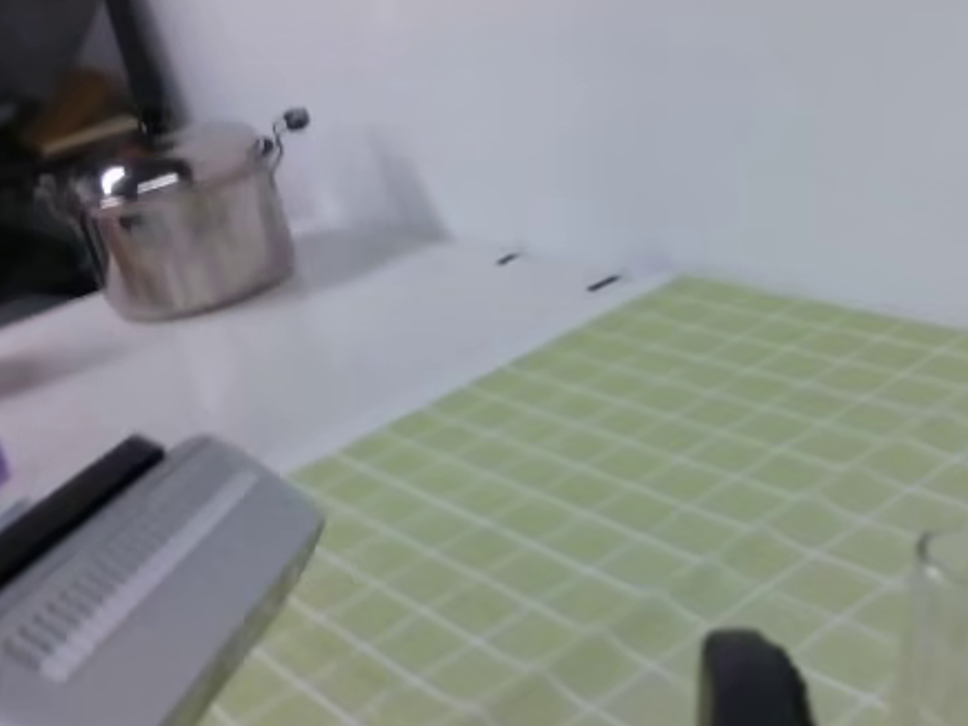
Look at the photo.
* **the pot near <180, 216> measured width:** 0.19m
* **the pot near <180, 216> distance from lens:** 1.28m
